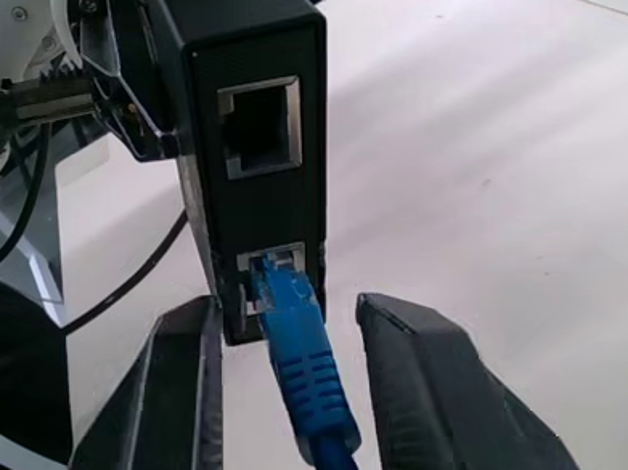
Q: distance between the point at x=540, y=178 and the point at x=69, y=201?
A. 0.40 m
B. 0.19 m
A
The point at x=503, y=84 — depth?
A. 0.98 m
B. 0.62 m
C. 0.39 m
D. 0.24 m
C
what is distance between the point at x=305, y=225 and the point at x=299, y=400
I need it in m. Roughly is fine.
0.03 m
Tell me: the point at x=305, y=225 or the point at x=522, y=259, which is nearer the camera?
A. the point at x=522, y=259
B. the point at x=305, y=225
B
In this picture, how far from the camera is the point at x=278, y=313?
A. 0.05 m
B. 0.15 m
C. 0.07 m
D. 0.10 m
D
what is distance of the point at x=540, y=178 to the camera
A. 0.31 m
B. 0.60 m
A
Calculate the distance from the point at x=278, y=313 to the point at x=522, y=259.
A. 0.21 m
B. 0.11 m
A
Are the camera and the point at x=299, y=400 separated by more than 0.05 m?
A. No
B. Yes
B
